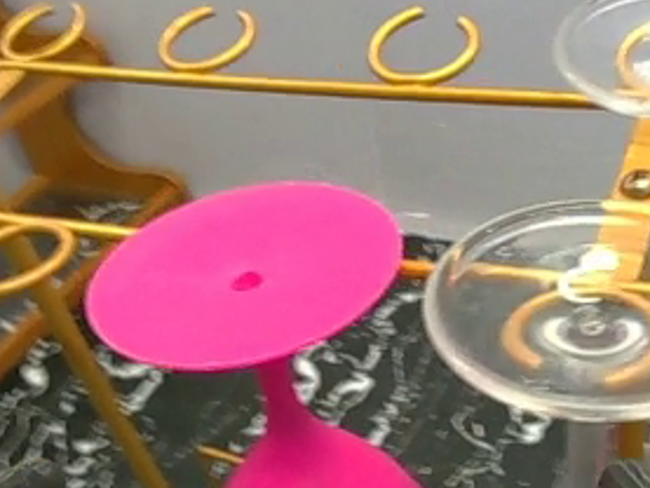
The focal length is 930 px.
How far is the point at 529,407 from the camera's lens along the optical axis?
0.164 meters

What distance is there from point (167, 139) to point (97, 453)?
0.340m

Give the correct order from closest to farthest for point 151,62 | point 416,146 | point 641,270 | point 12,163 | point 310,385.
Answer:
1. point 641,270
2. point 310,385
3. point 416,146
4. point 151,62
5. point 12,163

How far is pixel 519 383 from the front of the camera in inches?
6.60

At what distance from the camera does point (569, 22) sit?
0.273 meters

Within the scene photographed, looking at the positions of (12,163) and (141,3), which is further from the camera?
(12,163)

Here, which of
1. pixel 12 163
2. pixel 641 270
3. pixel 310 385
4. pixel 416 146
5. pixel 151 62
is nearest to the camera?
pixel 641 270

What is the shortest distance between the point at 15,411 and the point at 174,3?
355 mm

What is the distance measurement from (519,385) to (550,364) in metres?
0.013

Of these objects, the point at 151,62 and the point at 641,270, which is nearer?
the point at 641,270

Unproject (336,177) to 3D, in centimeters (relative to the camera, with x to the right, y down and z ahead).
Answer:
(1.1, -5.6, 82.8)

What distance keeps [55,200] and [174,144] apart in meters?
0.144

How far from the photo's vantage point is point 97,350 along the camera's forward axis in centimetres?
74.7

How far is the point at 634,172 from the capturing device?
229 mm

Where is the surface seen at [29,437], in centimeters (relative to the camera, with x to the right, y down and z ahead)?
(-21.7, 14.3, 67.8)

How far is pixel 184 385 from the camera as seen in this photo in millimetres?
694

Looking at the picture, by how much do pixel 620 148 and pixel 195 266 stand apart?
53.3 cm

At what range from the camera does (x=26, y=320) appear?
76.0 centimetres

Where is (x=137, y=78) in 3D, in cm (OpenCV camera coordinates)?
(-6.3, -5.5, 32.7)

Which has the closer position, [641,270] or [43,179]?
[641,270]

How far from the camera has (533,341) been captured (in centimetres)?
18.5

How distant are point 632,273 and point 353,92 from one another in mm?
121

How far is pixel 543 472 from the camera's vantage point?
22.24 inches
